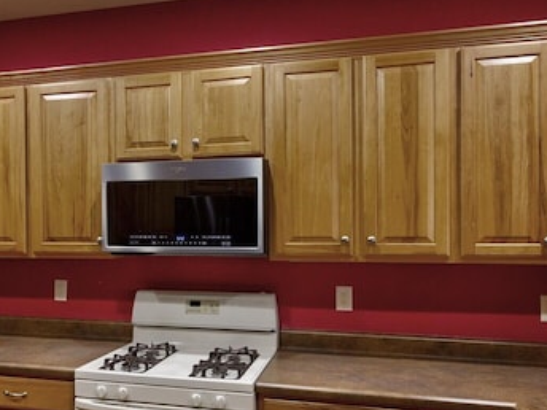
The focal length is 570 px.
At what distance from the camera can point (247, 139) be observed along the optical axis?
2.55 meters

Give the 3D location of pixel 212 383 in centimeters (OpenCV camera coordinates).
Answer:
(-24, 69, 212)

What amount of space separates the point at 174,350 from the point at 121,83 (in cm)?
129

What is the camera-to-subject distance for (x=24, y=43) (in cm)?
310

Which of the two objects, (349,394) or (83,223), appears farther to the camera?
(83,223)

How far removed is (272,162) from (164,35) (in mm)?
999

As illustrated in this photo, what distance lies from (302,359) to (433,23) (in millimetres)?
1639

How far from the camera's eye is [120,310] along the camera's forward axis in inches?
115

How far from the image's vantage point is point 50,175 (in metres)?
2.68

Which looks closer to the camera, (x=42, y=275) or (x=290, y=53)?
(x=290, y=53)

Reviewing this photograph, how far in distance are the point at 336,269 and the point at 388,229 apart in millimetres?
420

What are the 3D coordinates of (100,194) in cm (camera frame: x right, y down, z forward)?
(-82, -5, 262)

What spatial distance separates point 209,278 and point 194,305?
183 millimetres

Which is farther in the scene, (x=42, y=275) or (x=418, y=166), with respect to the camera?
(x=42, y=275)

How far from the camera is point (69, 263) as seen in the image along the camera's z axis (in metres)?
2.98

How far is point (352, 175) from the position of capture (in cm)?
249

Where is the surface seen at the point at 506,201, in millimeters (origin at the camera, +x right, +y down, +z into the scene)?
(891, -6, 2385)

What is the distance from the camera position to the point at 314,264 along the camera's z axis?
2.80 meters

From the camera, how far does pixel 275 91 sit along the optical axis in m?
2.54

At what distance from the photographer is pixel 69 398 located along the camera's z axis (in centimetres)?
224

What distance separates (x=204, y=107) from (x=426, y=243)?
3.68ft

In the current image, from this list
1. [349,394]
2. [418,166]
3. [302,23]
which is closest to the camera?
[349,394]

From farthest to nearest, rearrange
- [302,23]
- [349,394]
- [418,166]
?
1. [302,23]
2. [418,166]
3. [349,394]
